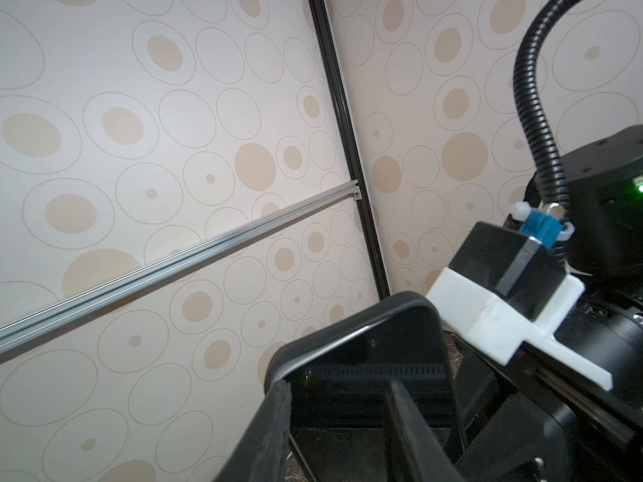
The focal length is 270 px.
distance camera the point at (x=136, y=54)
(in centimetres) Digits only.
50.2
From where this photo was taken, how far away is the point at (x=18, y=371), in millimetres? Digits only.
415
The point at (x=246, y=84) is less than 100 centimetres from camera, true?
yes
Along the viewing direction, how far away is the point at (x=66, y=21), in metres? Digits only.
0.444
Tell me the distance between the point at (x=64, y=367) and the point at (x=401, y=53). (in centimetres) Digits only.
88.2
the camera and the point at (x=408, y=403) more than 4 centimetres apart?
yes
